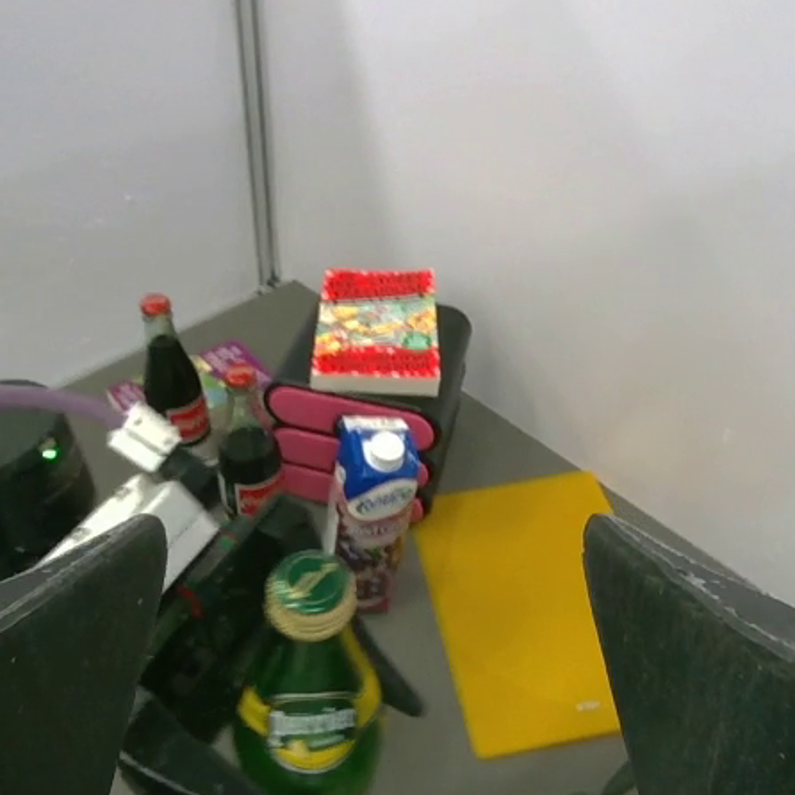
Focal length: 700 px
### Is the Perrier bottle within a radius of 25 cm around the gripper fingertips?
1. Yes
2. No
1.

